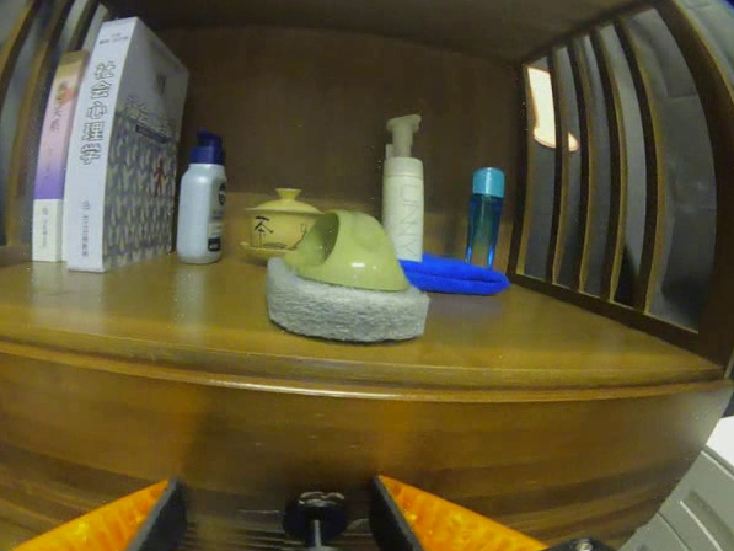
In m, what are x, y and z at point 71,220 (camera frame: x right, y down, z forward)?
(-0.211, -0.054, 0.236)

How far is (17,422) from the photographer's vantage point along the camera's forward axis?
107 mm

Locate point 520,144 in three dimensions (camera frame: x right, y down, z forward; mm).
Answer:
(219, -207, 500)

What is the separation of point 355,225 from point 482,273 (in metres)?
0.19

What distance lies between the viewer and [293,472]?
12.9 cm

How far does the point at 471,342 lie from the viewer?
0.19 metres

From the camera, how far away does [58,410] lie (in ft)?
0.36

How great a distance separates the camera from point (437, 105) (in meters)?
0.48

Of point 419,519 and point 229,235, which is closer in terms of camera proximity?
point 419,519

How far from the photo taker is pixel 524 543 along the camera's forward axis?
8.2 centimetres

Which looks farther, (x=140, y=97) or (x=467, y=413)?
(x=140, y=97)

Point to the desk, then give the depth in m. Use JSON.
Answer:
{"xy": [167, 322], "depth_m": 0.151}

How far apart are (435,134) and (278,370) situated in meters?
0.45

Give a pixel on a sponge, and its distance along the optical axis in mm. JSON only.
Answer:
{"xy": [347, 292], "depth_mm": 171}

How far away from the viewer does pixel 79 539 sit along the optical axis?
0.217 feet

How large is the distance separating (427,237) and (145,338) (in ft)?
1.36

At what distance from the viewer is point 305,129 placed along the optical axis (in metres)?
0.46

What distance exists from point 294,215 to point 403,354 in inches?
9.04

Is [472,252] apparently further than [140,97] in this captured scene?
Yes
